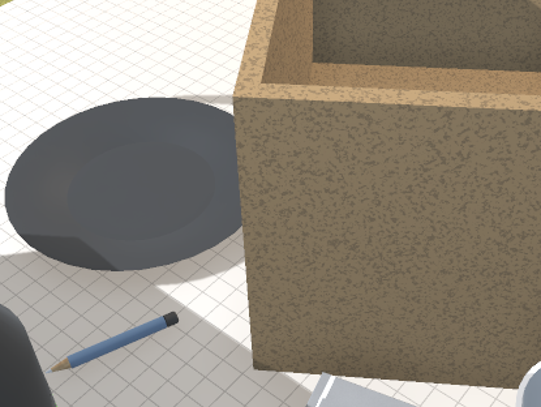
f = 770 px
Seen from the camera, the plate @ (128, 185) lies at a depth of 25 in.
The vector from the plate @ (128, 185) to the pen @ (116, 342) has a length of 6 in.
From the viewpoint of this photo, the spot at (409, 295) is 17 in away.
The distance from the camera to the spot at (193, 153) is 27 in.
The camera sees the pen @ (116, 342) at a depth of 21 in.
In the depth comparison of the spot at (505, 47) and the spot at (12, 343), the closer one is the spot at (12, 343).
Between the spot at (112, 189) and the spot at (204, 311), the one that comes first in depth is the spot at (204, 311).
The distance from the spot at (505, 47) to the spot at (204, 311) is 16 in.
